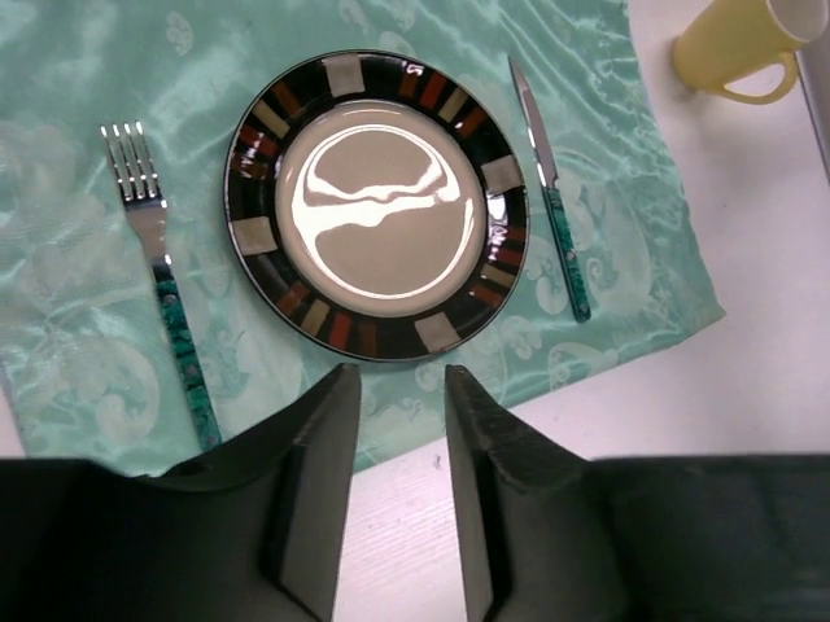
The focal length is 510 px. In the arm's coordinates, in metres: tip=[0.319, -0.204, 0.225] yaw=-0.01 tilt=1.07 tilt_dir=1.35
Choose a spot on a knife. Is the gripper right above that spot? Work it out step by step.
Knife: at (554, 207)
Going straight down, the gripper lands at: (304, 383)
Gap right in the picture ≈ 0.206 m
Gap up in the picture ≈ 0.147 m
Picture right, in the arm's axes = (cos(yaw), sin(yaw)) = (cos(-0.01), sin(-0.01)) = (1.000, -0.010)
Picture up, in the arm's axes = (-sin(yaw), cos(yaw)) = (0.010, 1.000)
Move = gap right × picture right + gap up × picture up = 0.206 × (1.000, -0.010) + 0.147 × (0.010, 1.000) = (0.207, 0.145) m
Goal = tip + move = (0.319, -0.204) + (0.207, 0.145) = (0.526, -0.059) m
Length of the move = √(0.207² + 0.145²) = 0.253 m
Lined up (within 0.02 m)? 0.253 ≥ 0.02, so no
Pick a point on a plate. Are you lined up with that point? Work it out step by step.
Plate: at (376, 197)
Going straight down, the gripper lands at: (304, 383)
Gap right in the picture ≈ 0.048 m
Gap up in the picture ≈ 0.134 m
Picture right, in the arm's axes = (cos(yaw), sin(yaw)) = (cos(-0.01), sin(-0.01)) = (1.000, -0.010)
Picture up, in the arm's axes = (-sin(yaw), cos(yaw)) = (0.010, 1.000)
Move = gap right × picture right + gap up × picture up = 0.048 × (1.000, -0.010) + 0.134 × (0.010, 1.000) = (0.049, 0.134) m
Goal = tip + move = (0.319, -0.204) + (0.049, 0.134) = (0.368, -0.070) m
Length of the move = √(0.049² + 0.134²) = 0.143 m
Lined up (within 0.02 m)? 0.143 ≥ 0.02, so no
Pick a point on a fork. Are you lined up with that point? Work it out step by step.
Fork: at (127, 152)
Going straight down, the gripper lands at: (304, 383)
Gap right in the picture ≈ -0.115 m
Gap up in the picture ≈ 0.144 m
Picture right, in the arm's axes = (cos(yaw), sin(yaw)) = (cos(-0.01), sin(-0.01)) = (1.000, -0.010)
Picture up, in the arm's axes = (-sin(yaw), cos(yaw)) = (0.010, 1.000)
Move = gap right × picture right + gap up × picture up = -0.115 × (1.000, -0.010) + 0.144 × (0.010, 1.000) = (-0.114, 0.145) m
Goal = tip + move = (0.319, -0.204) + (-0.114, 0.145) = (0.205, -0.059) m
Length of the move = √((-0.114)² + 0.145²) = 0.184 m
Lined up (within 0.02 m)? 0.184 ≥ 0.02, so no
